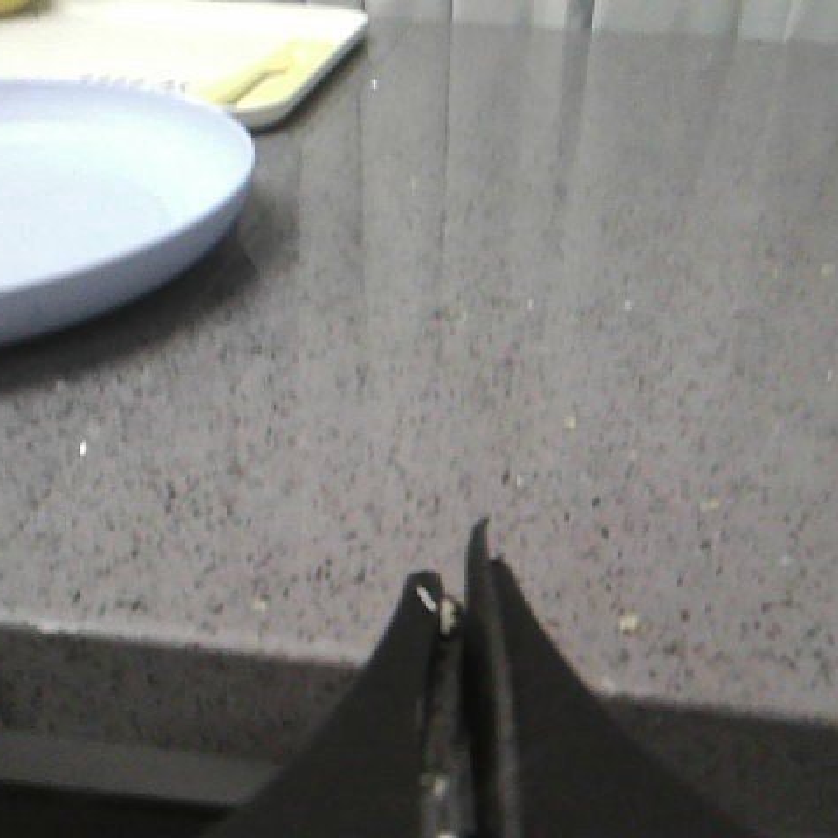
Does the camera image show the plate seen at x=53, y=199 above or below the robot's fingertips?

above

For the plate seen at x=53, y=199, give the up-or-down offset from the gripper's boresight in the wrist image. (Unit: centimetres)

up by 2.2 centimetres

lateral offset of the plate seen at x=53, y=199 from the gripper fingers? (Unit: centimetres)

left by 16.8 centimetres

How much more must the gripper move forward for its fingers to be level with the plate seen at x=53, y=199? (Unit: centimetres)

26.7 centimetres

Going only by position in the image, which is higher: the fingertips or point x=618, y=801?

the fingertips

